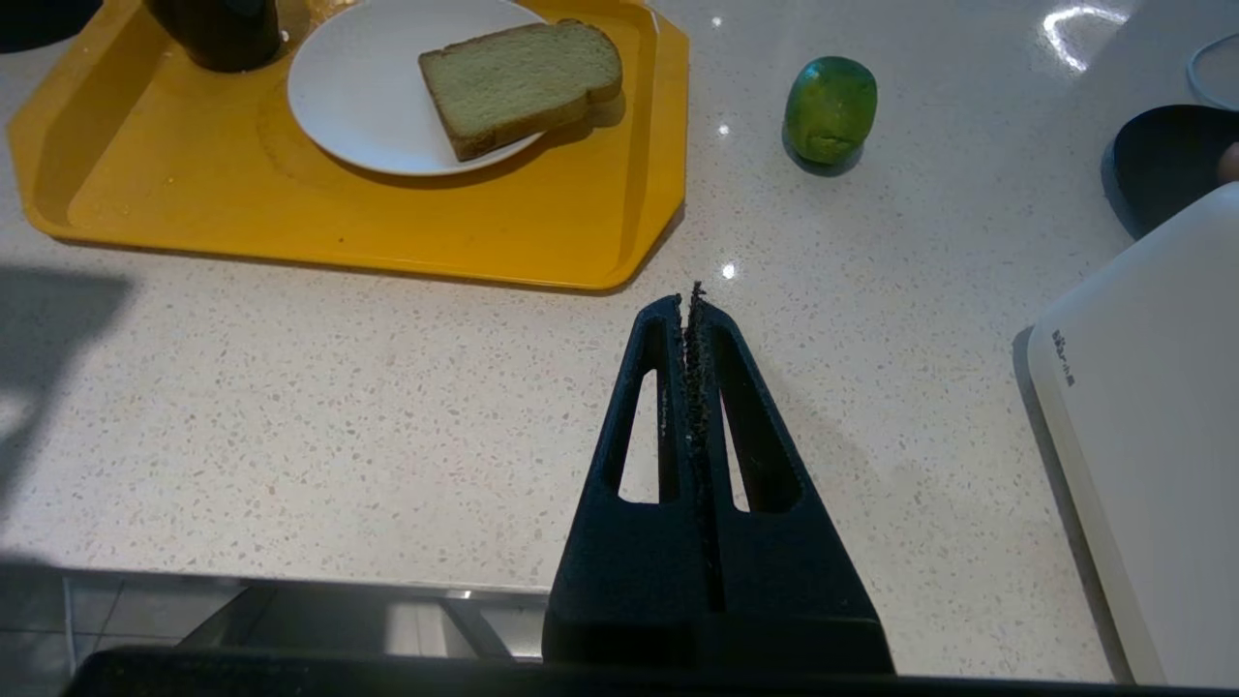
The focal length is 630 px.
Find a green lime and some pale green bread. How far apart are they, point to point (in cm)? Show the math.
Green lime: pixel (832, 100), depth ~ 42.1 cm
Pale green bread: pixel (518, 80), depth ~ 43.0 cm
Difference across the image ~ 21.5 cm
Depth difference = 43.0 - 42.1 = 0.9 cm
Distance = sqrt(difference across the image**2 + depth difference**2) = sqrt(21.5**2 + 0.9**2) = 21.5 cm
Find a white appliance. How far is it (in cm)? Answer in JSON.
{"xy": [1133, 342], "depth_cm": 30.2}
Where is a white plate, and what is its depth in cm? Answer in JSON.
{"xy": [359, 98], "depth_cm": 44.6}
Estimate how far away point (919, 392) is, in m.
0.378
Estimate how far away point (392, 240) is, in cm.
39.9
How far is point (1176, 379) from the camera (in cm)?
28.1
